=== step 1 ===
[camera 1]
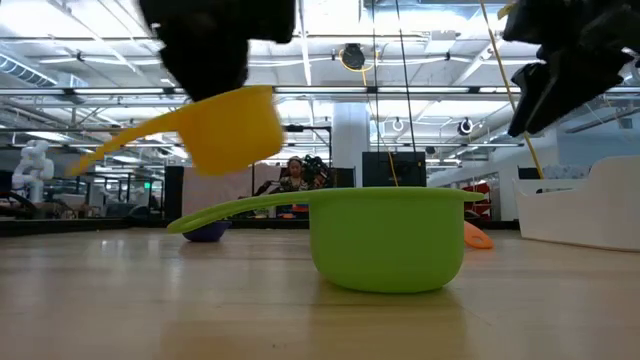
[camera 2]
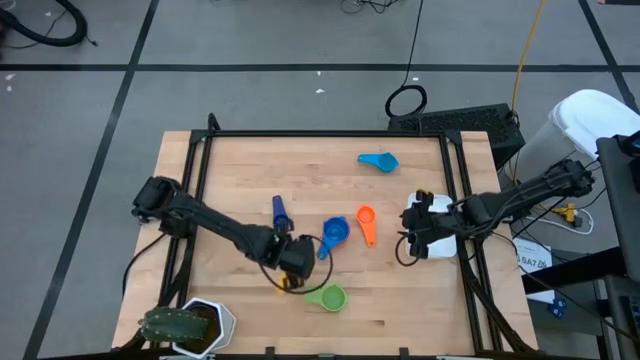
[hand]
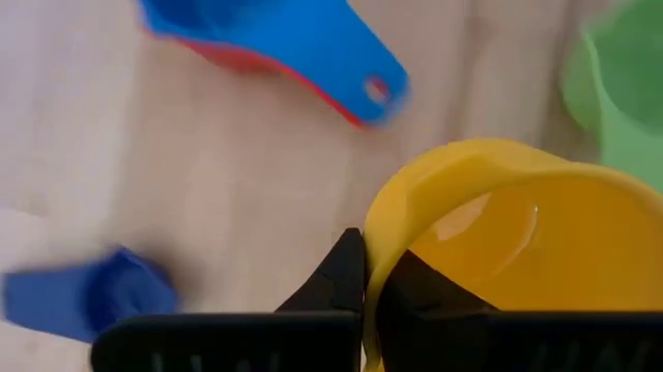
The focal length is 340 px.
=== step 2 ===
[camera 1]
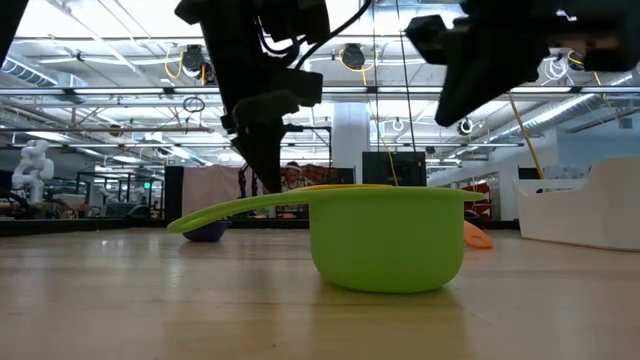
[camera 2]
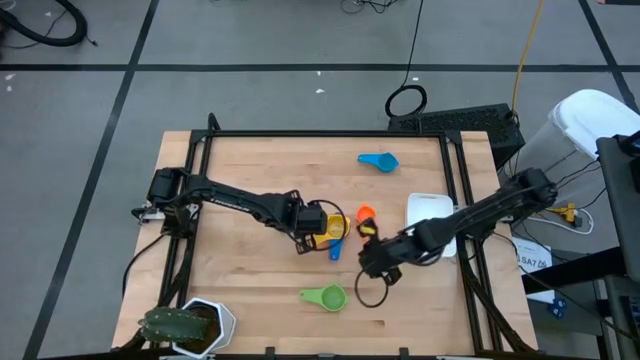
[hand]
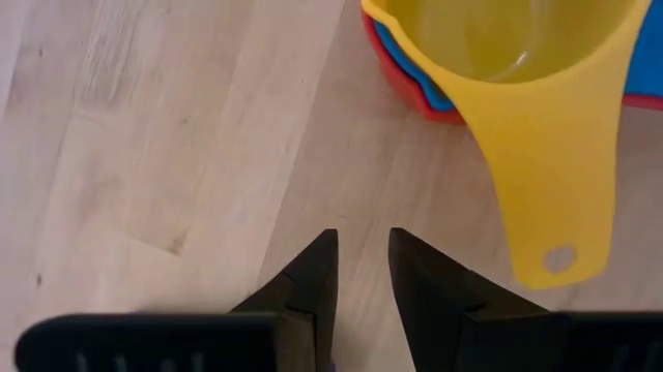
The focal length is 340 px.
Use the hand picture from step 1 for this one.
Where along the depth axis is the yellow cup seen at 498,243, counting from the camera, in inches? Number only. 4.8
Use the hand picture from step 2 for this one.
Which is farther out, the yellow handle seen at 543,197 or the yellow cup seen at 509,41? yellow cup
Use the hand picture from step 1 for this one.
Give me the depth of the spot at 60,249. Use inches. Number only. 8.2
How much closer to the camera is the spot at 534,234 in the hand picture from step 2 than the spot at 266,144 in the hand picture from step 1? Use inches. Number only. 3.6
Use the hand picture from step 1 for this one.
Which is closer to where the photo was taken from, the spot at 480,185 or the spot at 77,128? spot at 480,185
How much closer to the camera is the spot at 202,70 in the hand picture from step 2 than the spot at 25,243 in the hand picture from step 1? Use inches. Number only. 1.2
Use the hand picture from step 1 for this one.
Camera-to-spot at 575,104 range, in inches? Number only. 6.7
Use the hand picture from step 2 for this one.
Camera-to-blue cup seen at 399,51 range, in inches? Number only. 4.3
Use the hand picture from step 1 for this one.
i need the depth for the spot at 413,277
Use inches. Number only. 2.8
